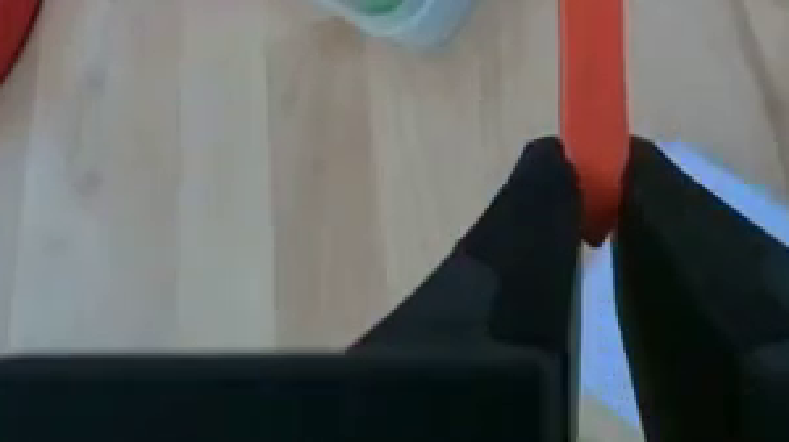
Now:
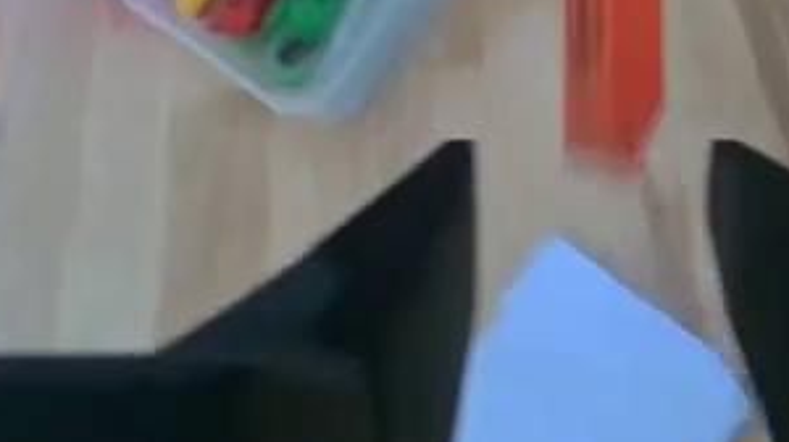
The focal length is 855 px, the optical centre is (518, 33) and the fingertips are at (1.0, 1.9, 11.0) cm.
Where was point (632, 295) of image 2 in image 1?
[754, 194]
